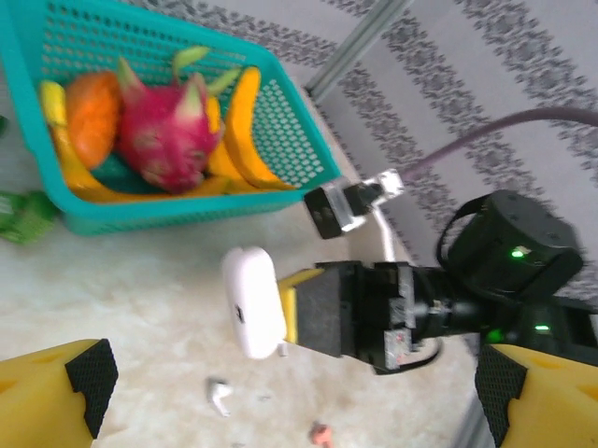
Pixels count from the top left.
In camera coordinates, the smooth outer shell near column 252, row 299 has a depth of 0.191 m.
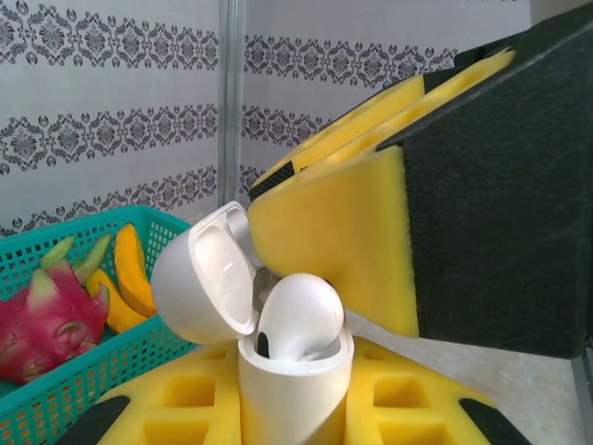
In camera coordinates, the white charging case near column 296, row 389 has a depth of 0.058 m.
